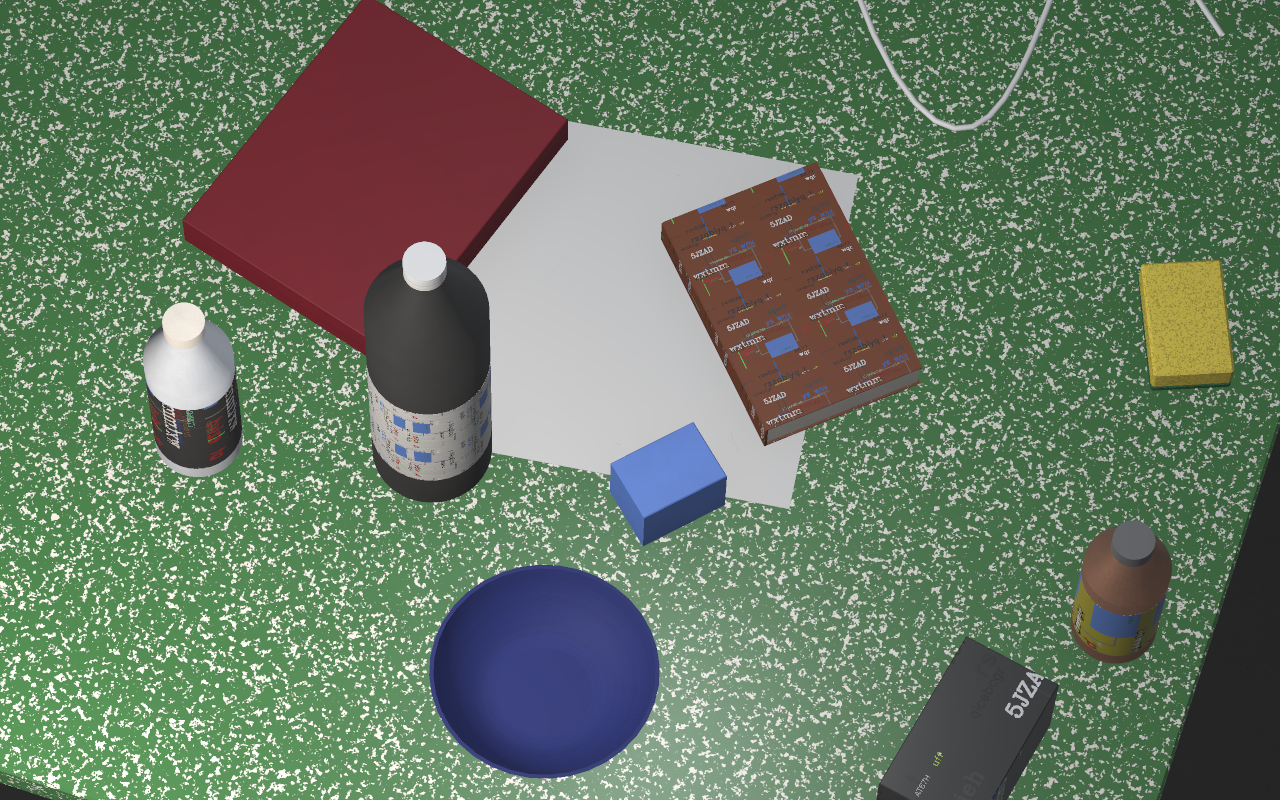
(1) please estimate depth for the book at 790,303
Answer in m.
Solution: 4.17 meters
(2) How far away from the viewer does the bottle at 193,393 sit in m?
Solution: 4.01 meters
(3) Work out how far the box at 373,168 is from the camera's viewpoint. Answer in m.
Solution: 4.20 meters
